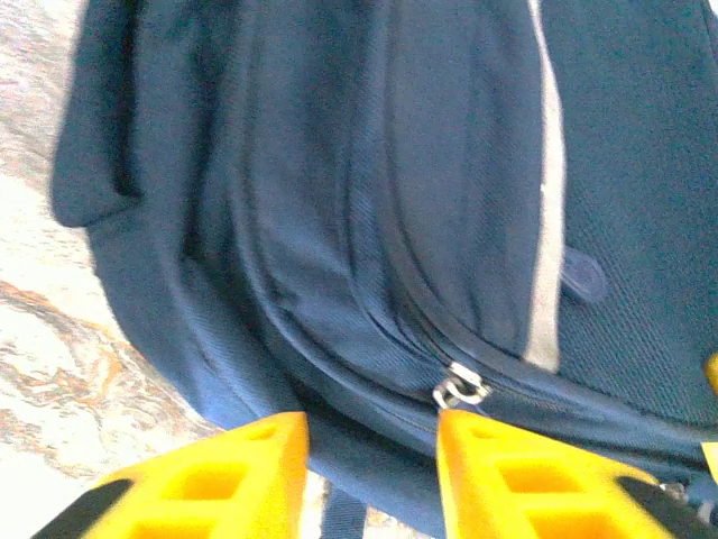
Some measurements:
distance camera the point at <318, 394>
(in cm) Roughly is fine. approximately 16 cm
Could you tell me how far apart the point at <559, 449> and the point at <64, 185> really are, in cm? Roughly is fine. approximately 21 cm
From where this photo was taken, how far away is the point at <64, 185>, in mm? approximately 186 mm
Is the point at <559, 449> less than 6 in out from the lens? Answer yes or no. yes
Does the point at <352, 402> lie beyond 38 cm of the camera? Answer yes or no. no
